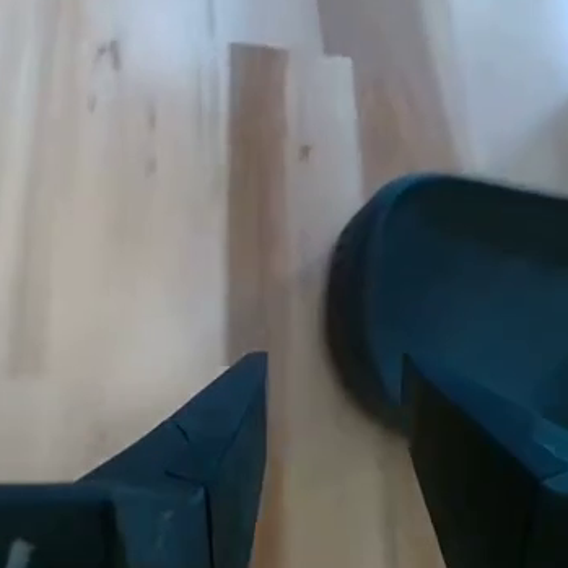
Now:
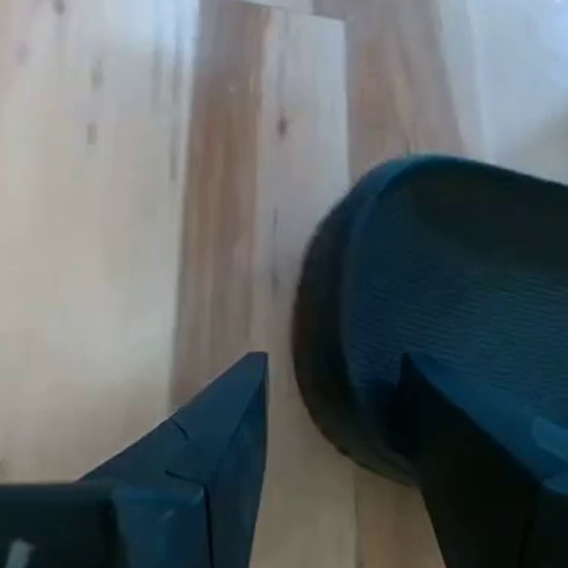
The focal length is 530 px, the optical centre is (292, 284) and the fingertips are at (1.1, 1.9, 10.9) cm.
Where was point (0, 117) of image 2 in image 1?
[77, 157]
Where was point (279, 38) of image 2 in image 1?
[297, 76]
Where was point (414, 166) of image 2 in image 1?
[416, 184]
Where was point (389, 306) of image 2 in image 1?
[401, 299]
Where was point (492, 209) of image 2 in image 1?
[483, 211]
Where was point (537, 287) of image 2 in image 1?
[524, 274]
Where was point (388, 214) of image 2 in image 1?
[398, 226]
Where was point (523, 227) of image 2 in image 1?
[510, 224]
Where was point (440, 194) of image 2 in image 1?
[441, 206]
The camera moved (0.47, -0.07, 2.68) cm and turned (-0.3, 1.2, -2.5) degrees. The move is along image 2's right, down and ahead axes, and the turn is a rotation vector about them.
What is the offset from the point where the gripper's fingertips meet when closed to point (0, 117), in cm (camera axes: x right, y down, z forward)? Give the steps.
Match in image 1: (77, 157)
Lens distortion: small
With the camera's turn undone = (77, 157) rotated by (0.3, -1.2, 2.5) degrees = (70, 143)
Disparity in x = 70 − 0 = 70 px
Pixels from centre = 70 − 292 = -222 px
Depth = (focal length × move right − pixels from centre × move ahead) / disparity = (530 × 0.47 − (-222) × 2.68) / 70 = (249.1 − (-594.96)) / 70 = 844.06 / 70 = 12.1 cm
Right of the camera = (x − centre x) × depth / focal length = (0 − 292) × 12.1 / 530 = -6.7 cm
Down from the camera = (y − centre y) × depth / focal length = (117 − 284) × 12.1 / 530 = -3.8 cm
From the fingertips = (right, down, depth) − fingertips = (-6.7, -3.8, 12.1) − (1.1, 1.9, 10.9) = (-7.8, -5.7, 1.2) cm
Between the fingers? no
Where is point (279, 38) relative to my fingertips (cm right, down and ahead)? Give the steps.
Match in image 1: (297, 76)
Lens distortion: small
With the camera's turn undone = (297, 76) rotated by (0.3, -1.2, 2.5) degrees = (295, 73)
Disparity in y = 73 − 38 = 35 px
Pixels from centre = 73 − 284 = -211 px
Depth = (focal length × move down − pixels from centre × move ahead) / disparity = (530 × (-0.07) − (-211) × 2.68) / 35 = (-37.1 − (-565.48)) / 35 = 528.38 / 35 = 15.1 cm
Right of the camera = (x − centre x) × depth / focal length = (279 − 292) × 15.1 / 530 = -0.4 cm
Down from the camera = (y − centre y) × depth / focal length = (38 − 284) × 15.1 / 530 = -7.0 cm
From the fingertips = (right, down, depth) − fingertips = (-0.4, -7.0, 15.1) − (1.1, 1.9, 10.9) = (-1.5, -8.9, 4.2) cm
Between the fingers? no
